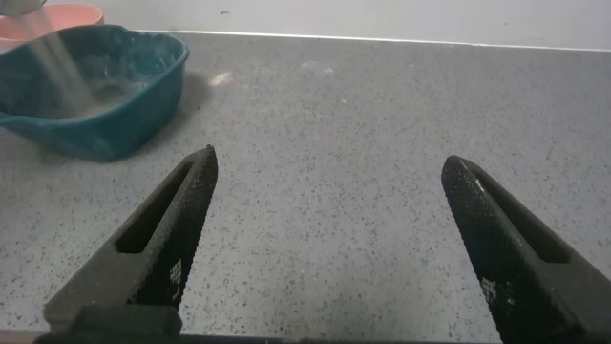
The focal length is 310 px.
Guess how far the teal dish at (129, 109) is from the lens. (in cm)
31.3 centimeters
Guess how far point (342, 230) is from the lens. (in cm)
29.8 centimeters
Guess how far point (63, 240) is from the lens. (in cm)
28.5 centimeters
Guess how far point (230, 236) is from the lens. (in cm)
29.2 centimeters
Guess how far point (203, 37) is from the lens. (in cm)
60.8 centimeters
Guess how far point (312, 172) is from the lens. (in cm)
35.2 centimeters
